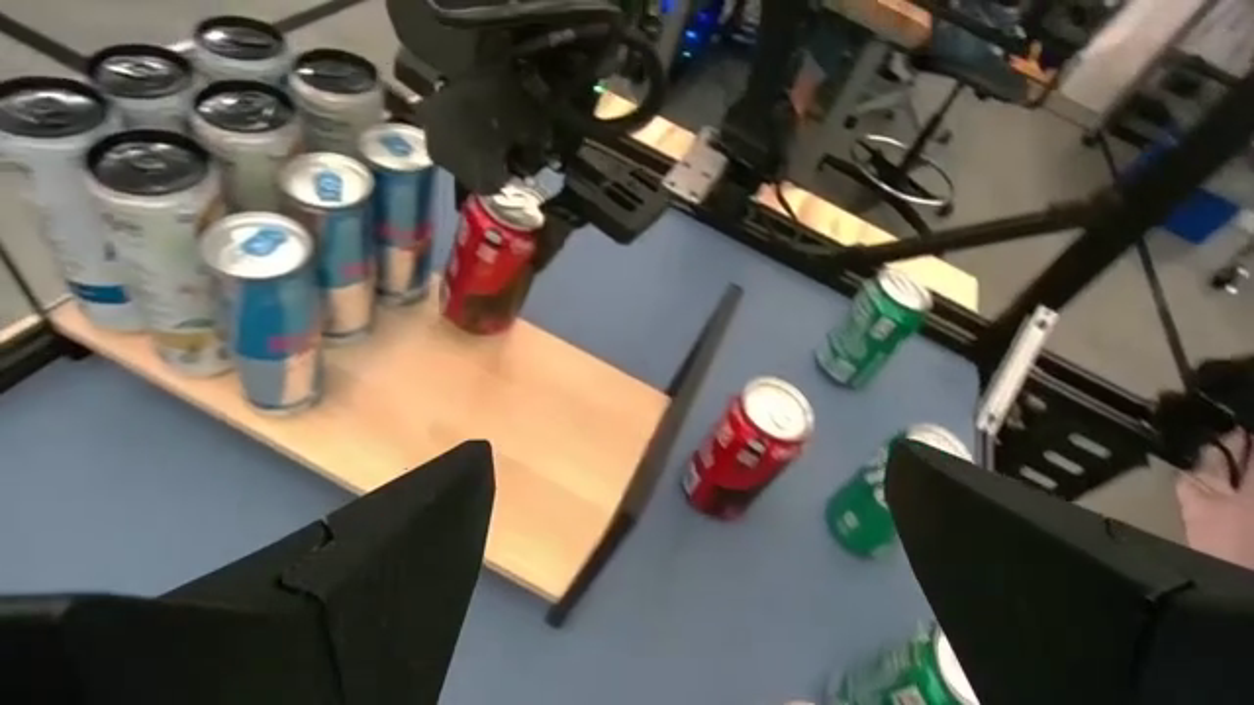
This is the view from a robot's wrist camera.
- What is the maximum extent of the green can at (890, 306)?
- 5.0 inches
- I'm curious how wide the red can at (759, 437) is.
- 2.3 inches
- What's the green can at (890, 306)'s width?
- 2.3 inches
